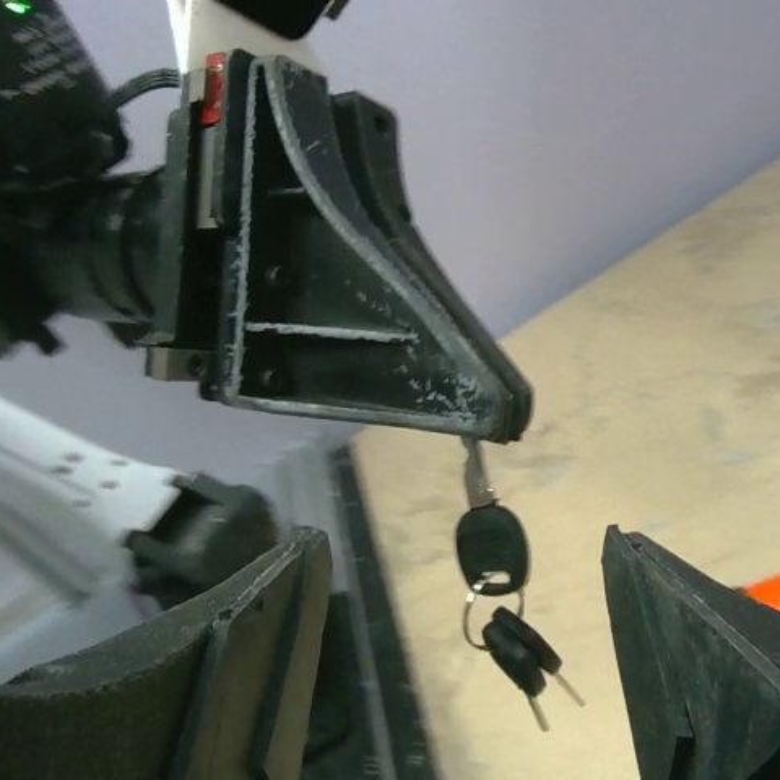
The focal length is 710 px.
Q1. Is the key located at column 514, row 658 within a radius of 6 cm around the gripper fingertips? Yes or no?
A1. yes

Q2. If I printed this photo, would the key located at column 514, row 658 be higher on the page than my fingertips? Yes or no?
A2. no

